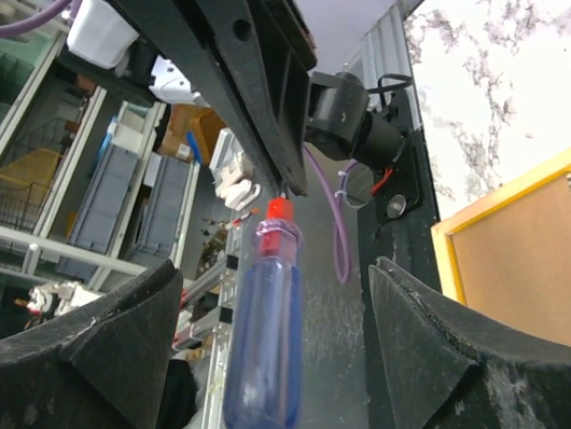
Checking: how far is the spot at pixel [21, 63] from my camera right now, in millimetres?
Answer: 2250 millimetres
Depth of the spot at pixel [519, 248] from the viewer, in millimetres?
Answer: 347 millimetres
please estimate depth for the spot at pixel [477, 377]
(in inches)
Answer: 2.1 inches
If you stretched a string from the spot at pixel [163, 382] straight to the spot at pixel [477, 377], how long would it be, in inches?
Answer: 3.7 inches
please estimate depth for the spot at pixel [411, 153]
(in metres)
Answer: 0.515 metres
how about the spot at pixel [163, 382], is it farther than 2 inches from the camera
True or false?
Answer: true
